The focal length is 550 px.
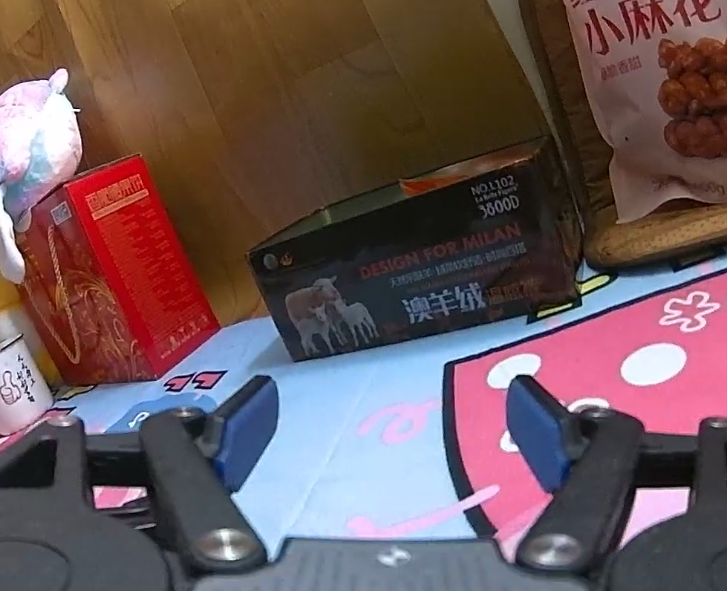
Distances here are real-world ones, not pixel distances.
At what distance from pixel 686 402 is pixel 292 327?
10.61 inches

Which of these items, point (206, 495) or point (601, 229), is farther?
point (601, 229)

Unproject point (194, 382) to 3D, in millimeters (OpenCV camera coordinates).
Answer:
(-141, 73, 441)

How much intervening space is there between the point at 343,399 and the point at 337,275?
0.084 metres

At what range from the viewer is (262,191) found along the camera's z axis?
0.535 m

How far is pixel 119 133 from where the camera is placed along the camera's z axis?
0.567m

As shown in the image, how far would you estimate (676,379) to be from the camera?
0.196 m

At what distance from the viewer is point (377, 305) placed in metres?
0.353

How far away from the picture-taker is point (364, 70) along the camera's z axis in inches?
17.40

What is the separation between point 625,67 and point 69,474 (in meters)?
0.373

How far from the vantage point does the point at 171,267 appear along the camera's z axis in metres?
0.537

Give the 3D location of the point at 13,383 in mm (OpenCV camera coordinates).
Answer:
(-383, 102, 513)

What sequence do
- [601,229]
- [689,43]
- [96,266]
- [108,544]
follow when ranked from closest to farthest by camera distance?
[108,544]
[689,43]
[601,229]
[96,266]

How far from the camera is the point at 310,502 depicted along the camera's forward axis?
234 millimetres

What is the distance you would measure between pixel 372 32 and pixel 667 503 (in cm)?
40.7

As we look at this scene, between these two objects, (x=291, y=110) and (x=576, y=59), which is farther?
(x=291, y=110)

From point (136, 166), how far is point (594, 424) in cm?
52.7

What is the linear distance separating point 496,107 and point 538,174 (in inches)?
6.66

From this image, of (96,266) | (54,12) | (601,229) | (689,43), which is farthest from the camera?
(54,12)

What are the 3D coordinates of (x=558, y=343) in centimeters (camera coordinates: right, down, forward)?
(9.9, 2.5, 26.9)

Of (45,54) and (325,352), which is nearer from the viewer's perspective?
(325,352)

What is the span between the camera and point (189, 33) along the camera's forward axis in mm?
478

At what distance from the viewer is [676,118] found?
1.000 ft
